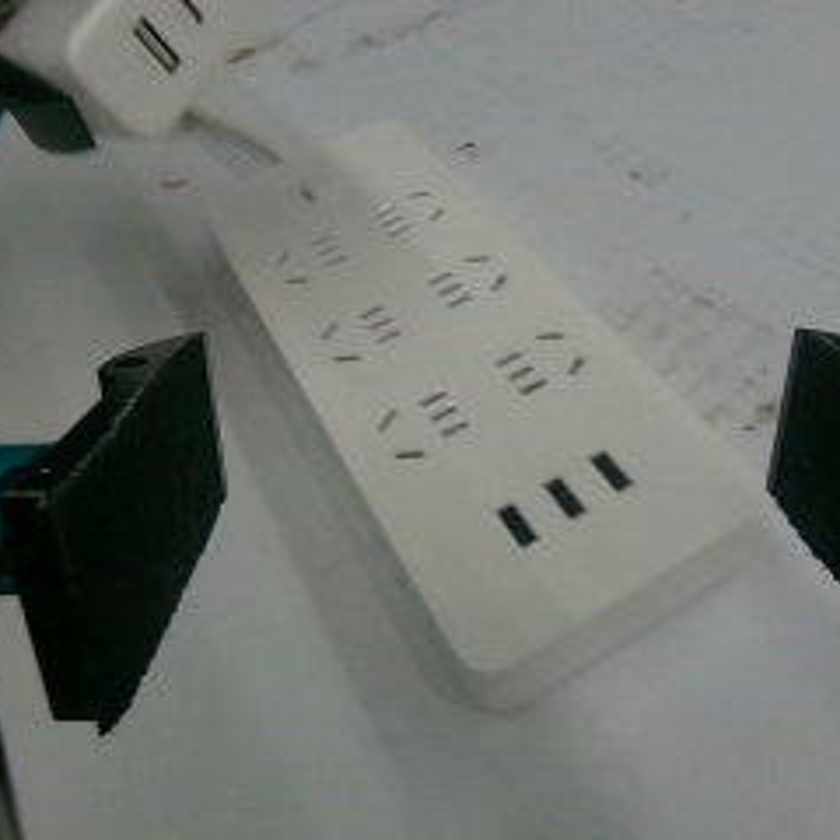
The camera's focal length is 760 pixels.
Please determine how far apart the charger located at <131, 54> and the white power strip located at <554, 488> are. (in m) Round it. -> 0.16
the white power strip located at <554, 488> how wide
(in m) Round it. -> 0.08
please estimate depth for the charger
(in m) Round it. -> 0.20
